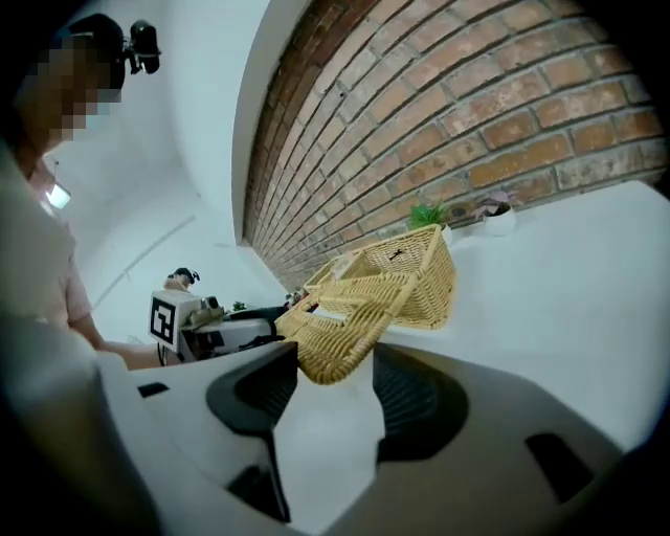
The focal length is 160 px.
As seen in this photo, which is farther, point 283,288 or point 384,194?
point 283,288

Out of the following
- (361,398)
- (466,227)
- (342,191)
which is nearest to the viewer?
(361,398)

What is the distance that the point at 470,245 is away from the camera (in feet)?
0.822

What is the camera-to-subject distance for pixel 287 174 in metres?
0.605

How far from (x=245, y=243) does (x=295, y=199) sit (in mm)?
1528

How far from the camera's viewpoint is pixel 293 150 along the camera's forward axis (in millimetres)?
499

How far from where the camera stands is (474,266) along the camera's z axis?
20.7 cm

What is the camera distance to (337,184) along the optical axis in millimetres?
485

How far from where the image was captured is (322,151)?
0.433 meters

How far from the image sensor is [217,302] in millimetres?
214

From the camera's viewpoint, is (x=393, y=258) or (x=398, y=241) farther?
(x=393, y=258)

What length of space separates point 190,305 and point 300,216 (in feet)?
2.101

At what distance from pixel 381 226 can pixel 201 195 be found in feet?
7.532

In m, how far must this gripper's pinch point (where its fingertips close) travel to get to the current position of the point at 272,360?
0.046

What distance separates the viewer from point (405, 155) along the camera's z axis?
0.304 m

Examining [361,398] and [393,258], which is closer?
[361,398]

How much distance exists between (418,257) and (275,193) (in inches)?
30.04

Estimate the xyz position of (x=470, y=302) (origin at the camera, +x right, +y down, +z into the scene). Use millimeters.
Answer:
(177, 47, 168)

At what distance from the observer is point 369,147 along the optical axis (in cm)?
34.3

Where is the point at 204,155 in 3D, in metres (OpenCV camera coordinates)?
(-0.841, -0.714, 0.715)

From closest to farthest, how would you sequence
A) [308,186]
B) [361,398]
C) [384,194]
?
[361,398]
[384,194]
[308,186]

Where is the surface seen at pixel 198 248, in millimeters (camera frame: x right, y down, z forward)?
(-1714, -223, 1608)

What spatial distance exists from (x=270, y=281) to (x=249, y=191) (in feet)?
4.253

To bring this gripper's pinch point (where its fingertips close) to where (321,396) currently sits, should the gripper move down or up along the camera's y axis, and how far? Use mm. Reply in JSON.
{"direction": "down", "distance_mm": 132}

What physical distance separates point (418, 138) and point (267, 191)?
78.2 cm

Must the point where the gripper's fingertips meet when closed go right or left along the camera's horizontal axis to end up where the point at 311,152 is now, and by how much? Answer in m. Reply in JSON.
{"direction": "left", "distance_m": 0.074}

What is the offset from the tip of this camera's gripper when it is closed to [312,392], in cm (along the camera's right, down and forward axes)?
(-2.8, 13.9, 9.7)
